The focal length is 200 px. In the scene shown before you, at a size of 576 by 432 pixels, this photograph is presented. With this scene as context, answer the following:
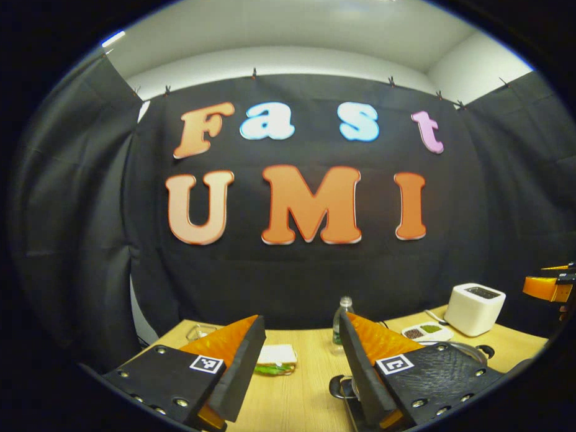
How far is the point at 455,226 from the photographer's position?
0.556 meters

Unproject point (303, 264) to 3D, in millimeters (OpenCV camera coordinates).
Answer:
(47, 172, 601)

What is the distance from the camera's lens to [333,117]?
0.604 meters

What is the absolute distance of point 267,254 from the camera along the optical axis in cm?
60.6

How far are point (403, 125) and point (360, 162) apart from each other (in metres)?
0.284

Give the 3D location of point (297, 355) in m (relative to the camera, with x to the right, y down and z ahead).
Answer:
(0.016, 0.380, 0.360)

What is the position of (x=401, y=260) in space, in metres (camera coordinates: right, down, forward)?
(0.393, 0.177, 0.588)

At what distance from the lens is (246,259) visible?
1.987 ft

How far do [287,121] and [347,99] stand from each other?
270 mm

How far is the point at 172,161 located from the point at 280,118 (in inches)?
17.04

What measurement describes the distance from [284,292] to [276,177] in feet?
1.365

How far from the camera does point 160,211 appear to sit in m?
0.622

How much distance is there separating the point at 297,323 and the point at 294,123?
788 millimetres

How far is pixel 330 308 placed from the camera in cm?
59.5

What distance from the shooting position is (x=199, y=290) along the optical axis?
594mm

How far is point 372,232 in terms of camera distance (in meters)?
0.591

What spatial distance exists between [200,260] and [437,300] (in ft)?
3.065

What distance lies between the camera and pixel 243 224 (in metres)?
0.608
